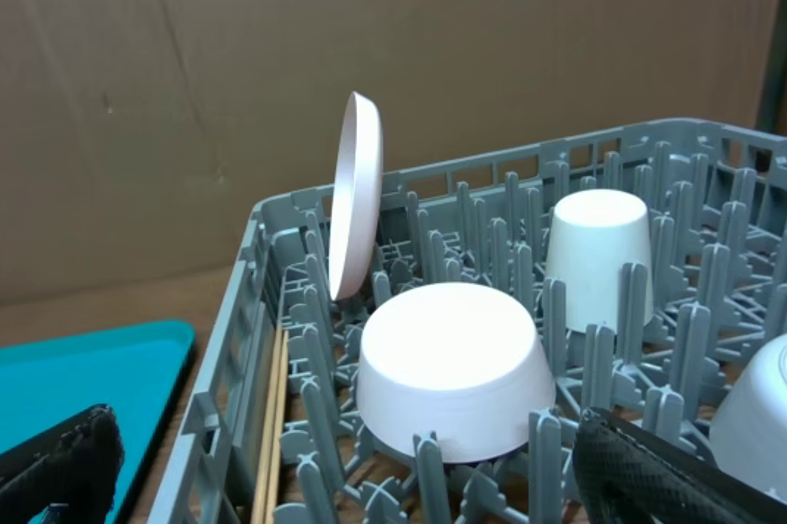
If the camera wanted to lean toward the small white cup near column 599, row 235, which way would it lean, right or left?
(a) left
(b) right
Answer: b
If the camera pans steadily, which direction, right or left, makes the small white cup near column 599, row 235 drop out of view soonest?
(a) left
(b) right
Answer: a
